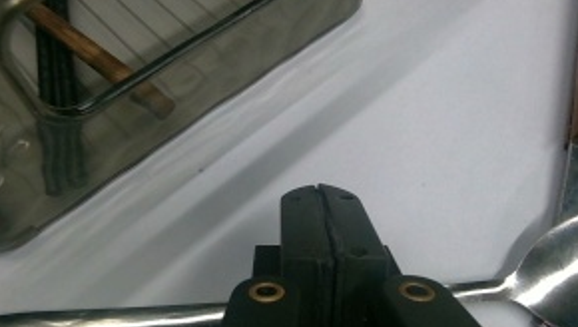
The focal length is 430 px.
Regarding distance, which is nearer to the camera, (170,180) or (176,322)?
(176,322)

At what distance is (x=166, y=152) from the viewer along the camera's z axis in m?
0.132

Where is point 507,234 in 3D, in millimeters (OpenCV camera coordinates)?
(63, 21, 125)

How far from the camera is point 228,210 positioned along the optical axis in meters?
0.124

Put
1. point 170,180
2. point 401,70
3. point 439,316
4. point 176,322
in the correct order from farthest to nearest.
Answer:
point 401,70 → point 170,180 → point 176,322 → point 439,316

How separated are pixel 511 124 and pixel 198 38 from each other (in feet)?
0.338

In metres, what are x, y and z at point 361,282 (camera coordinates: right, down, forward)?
(0.013, 0.021, 0.075)

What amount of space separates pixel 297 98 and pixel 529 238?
0.082m

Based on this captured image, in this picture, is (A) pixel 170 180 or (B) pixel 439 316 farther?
(A) pixel 170 180

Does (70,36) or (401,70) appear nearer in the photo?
(70,36)

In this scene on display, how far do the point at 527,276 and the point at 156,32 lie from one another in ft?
0.458

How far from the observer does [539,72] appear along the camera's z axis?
15.6 cm

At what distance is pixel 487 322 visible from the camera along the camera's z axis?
0.112 meters

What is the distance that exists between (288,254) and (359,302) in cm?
1.5

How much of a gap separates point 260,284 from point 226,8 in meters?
0.120

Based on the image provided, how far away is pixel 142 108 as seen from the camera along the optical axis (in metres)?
0.114

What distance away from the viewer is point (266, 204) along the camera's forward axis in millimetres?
126

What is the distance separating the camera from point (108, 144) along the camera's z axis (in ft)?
0.371

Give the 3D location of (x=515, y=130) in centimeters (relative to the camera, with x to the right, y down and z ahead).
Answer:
(7.3, -1.0, 14.3)

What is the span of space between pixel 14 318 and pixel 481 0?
189 millimetres

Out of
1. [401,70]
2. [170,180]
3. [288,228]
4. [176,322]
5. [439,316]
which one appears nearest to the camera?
[439,316]

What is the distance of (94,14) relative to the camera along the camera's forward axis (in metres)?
0.157

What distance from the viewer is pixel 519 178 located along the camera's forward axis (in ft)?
0.441
